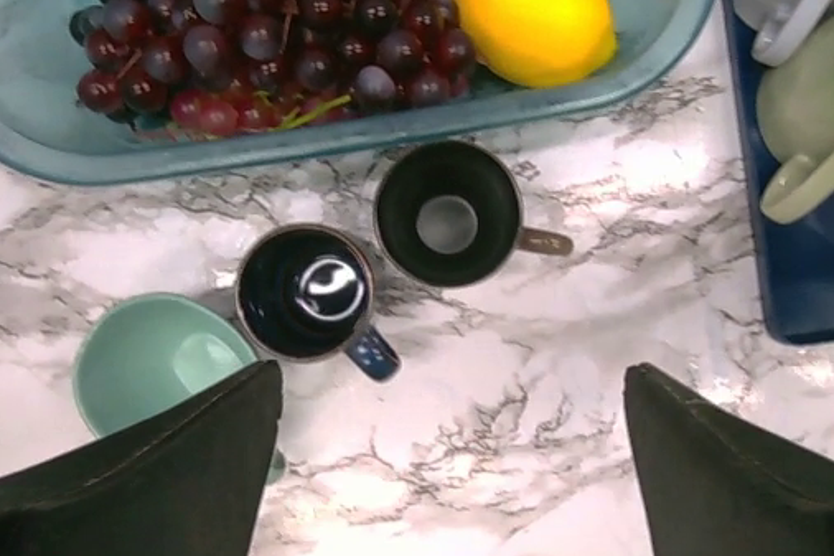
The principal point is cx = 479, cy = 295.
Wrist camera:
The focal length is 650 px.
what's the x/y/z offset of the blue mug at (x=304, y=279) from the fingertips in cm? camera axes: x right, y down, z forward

(-8.8, -2.7, 20.1)

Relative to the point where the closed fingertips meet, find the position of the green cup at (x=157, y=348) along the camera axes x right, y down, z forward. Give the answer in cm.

(-17.0, 1.1, 20.2)

